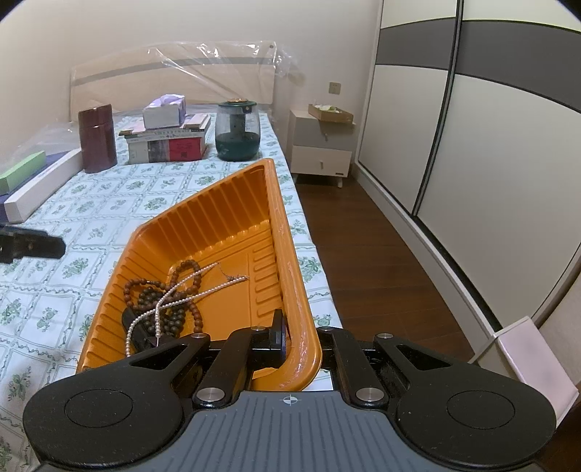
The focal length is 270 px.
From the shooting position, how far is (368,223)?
4.944 feet

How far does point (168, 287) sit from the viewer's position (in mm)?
266

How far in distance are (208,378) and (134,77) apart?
6.763 ft

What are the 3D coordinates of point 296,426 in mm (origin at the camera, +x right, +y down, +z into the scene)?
(1, 35, 47)

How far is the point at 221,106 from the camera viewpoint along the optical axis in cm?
61.2

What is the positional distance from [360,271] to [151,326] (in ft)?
3.478

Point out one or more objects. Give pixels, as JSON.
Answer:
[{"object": "pearl-like chain", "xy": [197, 297]}]

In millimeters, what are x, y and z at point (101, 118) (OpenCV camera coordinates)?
(-515, -358, 540)

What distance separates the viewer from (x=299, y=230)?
423 mm

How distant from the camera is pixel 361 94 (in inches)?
68.51

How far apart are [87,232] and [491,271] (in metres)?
1.220

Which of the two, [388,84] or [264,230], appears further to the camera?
[388,84]

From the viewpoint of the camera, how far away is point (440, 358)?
0.067 metres

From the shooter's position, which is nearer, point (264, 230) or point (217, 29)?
point (264, 230)

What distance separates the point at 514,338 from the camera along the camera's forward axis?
1.621 ft

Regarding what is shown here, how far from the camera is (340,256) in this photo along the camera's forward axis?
48.99 inches

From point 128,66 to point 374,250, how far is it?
199.2 cm

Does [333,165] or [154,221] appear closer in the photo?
[154,221]
